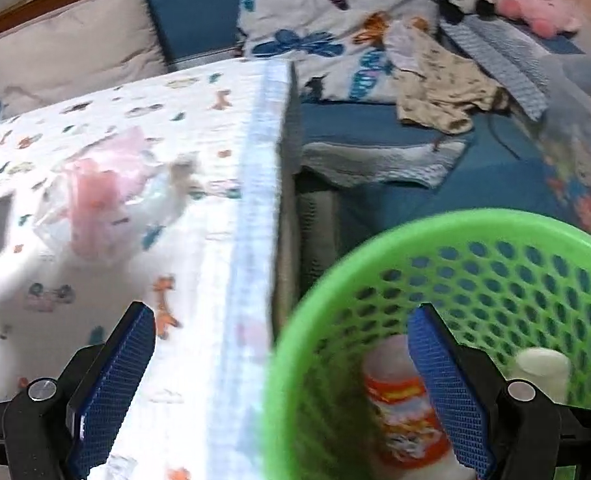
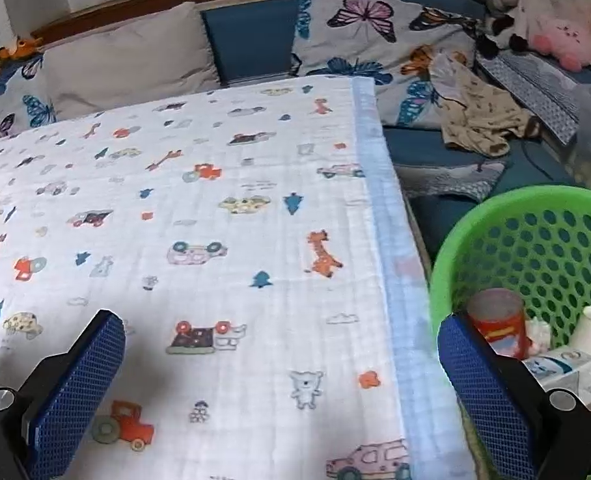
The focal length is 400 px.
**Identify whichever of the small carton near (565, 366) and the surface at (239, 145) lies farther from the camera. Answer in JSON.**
{"value": "surface at (239, 145)"}

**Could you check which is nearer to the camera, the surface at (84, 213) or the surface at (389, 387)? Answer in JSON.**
{"value": "surface at (389, 387)"}

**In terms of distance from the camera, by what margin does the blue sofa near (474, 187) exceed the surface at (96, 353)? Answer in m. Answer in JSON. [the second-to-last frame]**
{"value_m": 0.631}

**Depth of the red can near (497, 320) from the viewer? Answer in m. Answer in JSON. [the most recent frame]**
{"value_m": 0.320}

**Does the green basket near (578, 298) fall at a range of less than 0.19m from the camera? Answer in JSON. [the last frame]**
{"value": false}

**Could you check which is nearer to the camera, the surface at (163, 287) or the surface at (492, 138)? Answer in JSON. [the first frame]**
{"value": "surface at (163, 287)"}

